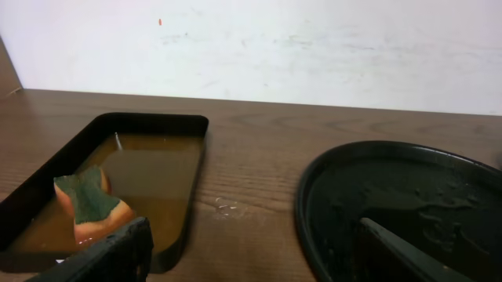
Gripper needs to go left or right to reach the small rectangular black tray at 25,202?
Left
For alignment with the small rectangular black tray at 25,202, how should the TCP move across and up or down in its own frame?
25.0 cm left, 11.0 cm down
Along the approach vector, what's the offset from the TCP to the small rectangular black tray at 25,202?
~14.8 cm
